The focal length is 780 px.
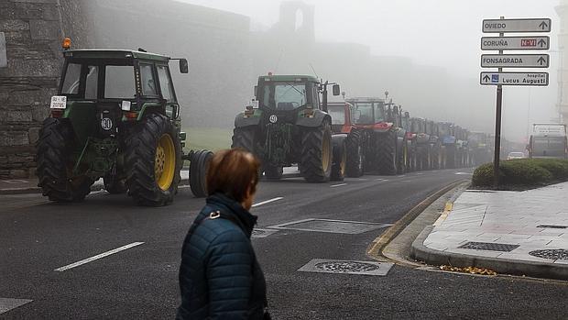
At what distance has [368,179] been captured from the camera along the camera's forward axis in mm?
24203

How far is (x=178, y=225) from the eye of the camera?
11008 millimetres

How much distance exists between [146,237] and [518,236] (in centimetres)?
474

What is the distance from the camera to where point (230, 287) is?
2.87 meters

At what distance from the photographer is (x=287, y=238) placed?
1010cm

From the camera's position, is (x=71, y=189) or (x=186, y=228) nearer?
(x=186, y=228)

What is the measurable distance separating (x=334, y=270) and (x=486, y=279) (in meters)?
1.49

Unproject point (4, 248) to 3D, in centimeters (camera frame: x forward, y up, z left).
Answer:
(905, -102, 324)

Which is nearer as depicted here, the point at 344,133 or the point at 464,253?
the point at 464,253

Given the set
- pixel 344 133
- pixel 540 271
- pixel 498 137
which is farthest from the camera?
pixel 344 133

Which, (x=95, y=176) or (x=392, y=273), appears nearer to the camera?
(x=392, y=273)

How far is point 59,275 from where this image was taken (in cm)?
757

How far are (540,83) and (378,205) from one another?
456 centimetres

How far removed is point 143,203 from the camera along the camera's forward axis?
13094 mm

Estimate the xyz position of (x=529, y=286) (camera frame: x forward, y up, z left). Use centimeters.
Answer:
(730, -118, -229)

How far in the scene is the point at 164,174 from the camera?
13938 millimetres

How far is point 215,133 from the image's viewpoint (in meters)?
51.0

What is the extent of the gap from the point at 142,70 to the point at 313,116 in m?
7.08

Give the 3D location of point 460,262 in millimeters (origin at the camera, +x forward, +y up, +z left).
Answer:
(8258, -1083, -1861)

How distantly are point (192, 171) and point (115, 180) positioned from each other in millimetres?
1429

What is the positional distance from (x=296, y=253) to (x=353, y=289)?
196 cm

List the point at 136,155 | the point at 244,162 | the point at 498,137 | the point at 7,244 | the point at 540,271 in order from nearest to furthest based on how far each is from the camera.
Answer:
the point at 244,162 → the point at 540,271 → the point at 7,244 → the point at 136,155 → the point at 498,137

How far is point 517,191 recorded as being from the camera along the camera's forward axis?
677 inches
